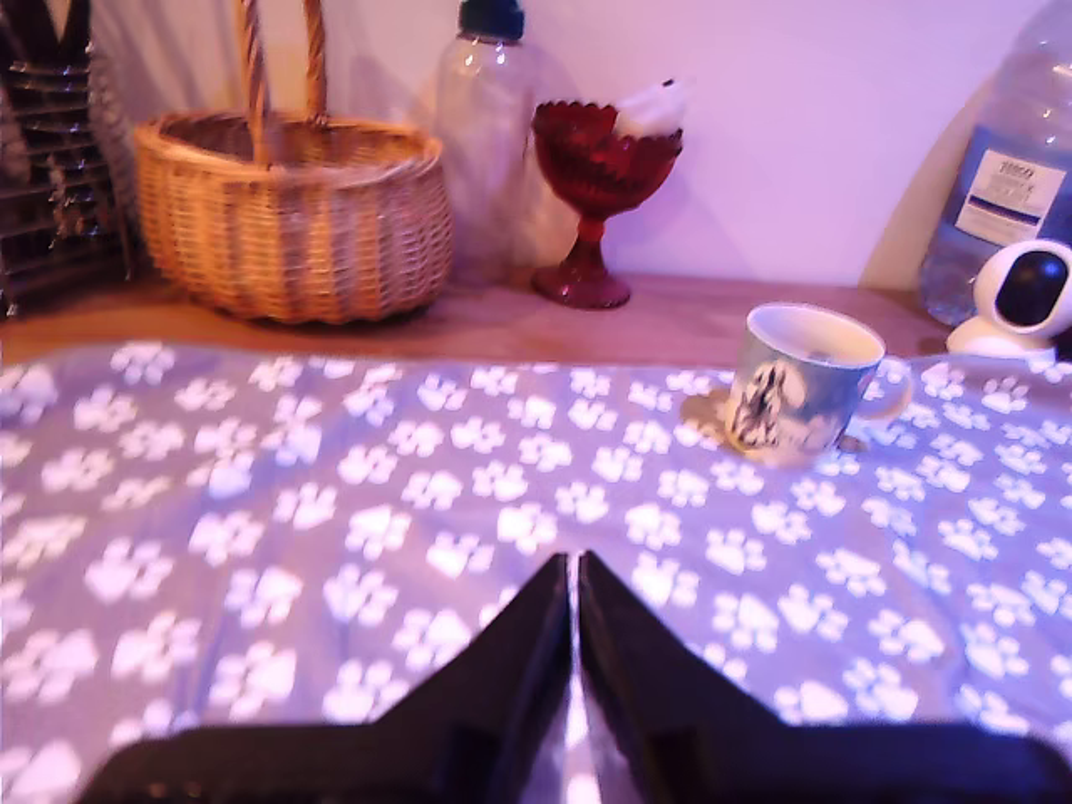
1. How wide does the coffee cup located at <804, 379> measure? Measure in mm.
Just about 74 millimetres.
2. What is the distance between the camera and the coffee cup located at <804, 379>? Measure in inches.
Estimated at 17.4 inches.
